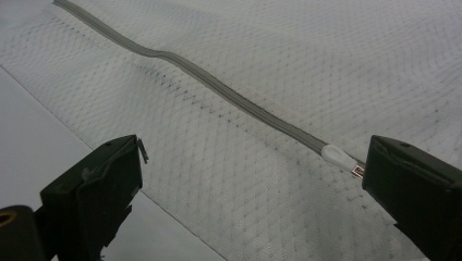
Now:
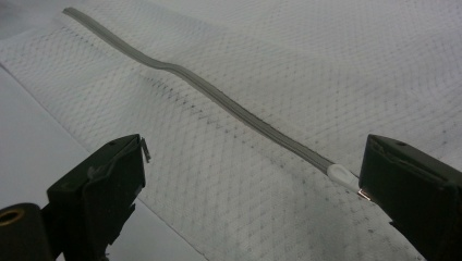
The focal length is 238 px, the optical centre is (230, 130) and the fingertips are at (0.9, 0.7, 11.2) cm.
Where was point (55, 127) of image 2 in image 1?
[47, 117]
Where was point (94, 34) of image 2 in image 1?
[85, 24]
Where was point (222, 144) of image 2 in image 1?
[216, 128]
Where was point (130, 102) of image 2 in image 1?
[123, 90]
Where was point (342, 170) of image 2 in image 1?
[336, 150]
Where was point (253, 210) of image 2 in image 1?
[248, 191]
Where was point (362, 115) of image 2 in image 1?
[355, 97]
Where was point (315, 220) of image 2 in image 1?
[309, 199]
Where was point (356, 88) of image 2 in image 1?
[350, 71]
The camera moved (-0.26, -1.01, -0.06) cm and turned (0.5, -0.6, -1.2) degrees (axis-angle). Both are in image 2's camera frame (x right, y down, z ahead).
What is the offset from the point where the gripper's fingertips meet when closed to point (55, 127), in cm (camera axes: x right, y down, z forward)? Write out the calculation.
Same point in image 1: (47, 117)
Lens distortion: small
Without the rotation = (47, 117) rotated by (-0.5, 0.6, 1.2) degrees = (51, 115)
Shift in y = 115 - 127 = -12 px
Pixels from centre = 115 - 130 = -15 px
Depth = (focal length * move down - pixels from centre * move ahead) / shift = (238 * (-1.01) - (-15) * (-0.06)) / (-12) = (-240.38 - 0.9) / (-12) = -241.28 / (-12) = 20.1 cm
Right of the camera ≈ -15.0 cm
Down from the camera ≈ -0.2 cm
Offset = (right, down, depth) - fingertips = (-15.0, -0.2, 20.1) - (0.9, 0.7, 11.2) = (-15.9, -0.9, 8.9) cm
Between the fingers? no
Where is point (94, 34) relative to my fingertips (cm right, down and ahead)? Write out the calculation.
Same point in image 1: (85, 24)
Lens distortion: small
Without the rotation = (85, 24) rotated by (-0.5, 0.6, 1.2) degrees = (91, 24)
Shift in y = 24 - 34 = -10 px
Pixels from centre = 24 - 130 = -106 px
Depth = (focal length * move down - pixels from centre * move ahead) / shift = (238 * (-1.01) - (-106) * (-0.06)) / (-10) = (-240.38 - 6.36) / (-10) = -246.74 / (-10) = 24.7 cm
Right of the camera ≈ -14.4 cm
Down from the camera ≈ -10.1 cm
Offset = (right, down, depth) - fingertips = (-14.4, -10.1, 24.7) - (0.9, 0.7, 11.2) = (-15.3, -10.8, 13.5) cm
Between the fingers? no
